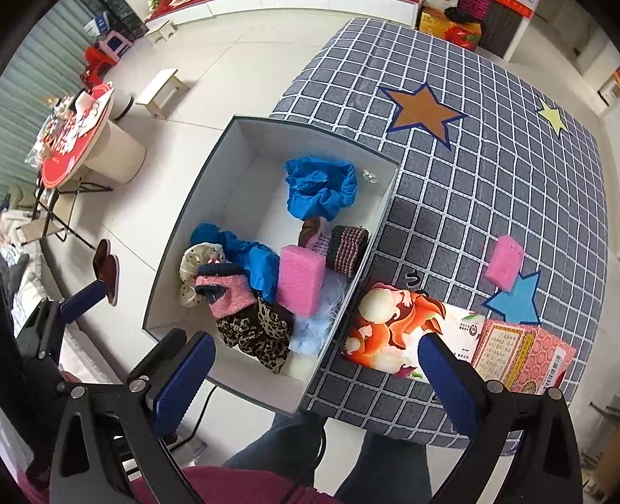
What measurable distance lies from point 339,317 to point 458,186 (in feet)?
0.871

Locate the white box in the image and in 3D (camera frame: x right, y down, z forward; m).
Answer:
[217,158], at (-0.110, -0.111, 0.262)

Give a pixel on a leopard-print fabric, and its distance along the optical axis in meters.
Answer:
(254, 333), 0.254 meters

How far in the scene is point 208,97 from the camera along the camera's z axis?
1103mm

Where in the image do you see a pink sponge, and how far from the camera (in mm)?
(300, 284), 249 mm

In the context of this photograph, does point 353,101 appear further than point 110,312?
No

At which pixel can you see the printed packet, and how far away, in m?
[404,329], 0.231 m

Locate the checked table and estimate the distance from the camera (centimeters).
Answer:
(492, 150), 30.4 centimeters

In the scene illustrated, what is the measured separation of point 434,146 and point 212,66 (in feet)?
5.142

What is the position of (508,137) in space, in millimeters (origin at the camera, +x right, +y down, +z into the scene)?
(359, -215, 303)

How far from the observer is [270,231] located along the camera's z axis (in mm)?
329

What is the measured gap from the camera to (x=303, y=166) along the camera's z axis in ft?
0.978

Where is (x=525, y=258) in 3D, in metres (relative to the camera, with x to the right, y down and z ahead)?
(0.336, 0.006, 0.274)

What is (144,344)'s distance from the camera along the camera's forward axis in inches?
37.02

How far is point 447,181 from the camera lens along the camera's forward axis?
31.2 cm

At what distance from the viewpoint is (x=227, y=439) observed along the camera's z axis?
842mm

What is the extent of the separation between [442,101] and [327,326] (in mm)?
417

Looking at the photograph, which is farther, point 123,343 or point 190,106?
point 190,106

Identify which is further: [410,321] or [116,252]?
[116,252]

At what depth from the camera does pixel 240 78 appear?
1090mm

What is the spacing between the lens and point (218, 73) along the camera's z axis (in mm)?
1134

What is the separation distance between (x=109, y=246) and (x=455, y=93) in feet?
5.277
